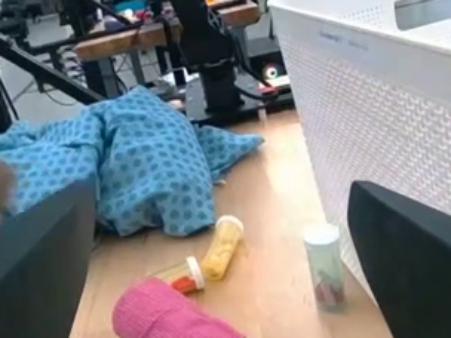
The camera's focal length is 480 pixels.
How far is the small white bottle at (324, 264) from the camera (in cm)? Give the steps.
Actual size ~ 6.5 cm
Endpoints: (320, 223), (330, 311)
Apparent size = sqrt((330 - 320)**2 + (311 - 223)**2) = 89 px
Depth = focal length * actual size / apparent size = 480 * 6.5 / 89 = 35.1 cm
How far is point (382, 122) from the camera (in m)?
0.222
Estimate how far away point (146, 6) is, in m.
2.352
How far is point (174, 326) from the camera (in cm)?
32.1
